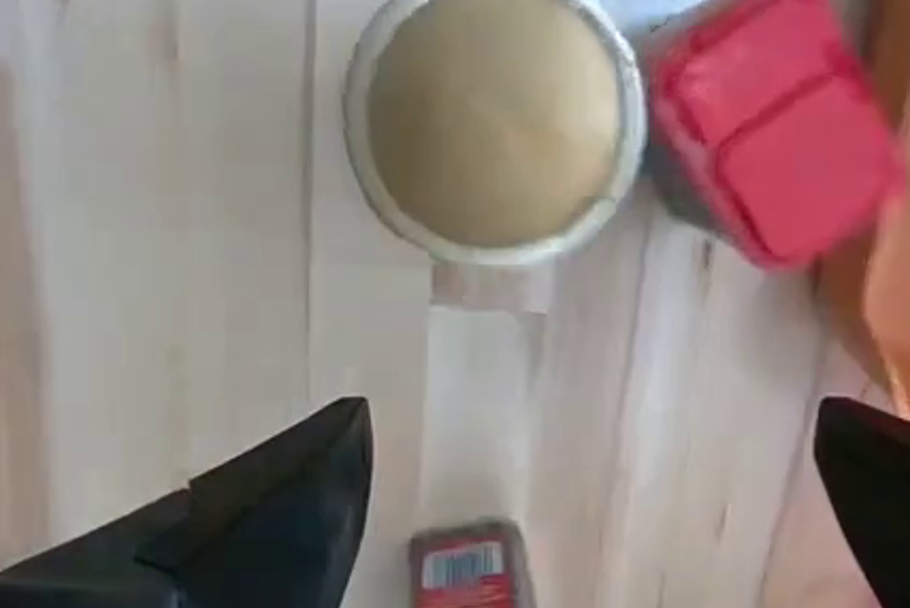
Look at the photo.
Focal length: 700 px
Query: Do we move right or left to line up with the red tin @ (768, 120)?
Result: From what I can see, right.
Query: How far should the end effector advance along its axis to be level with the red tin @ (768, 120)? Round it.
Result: The red tin @ (768, 120) is 7 centimetres ahead.
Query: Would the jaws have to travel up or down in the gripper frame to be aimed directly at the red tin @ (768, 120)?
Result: It's up.
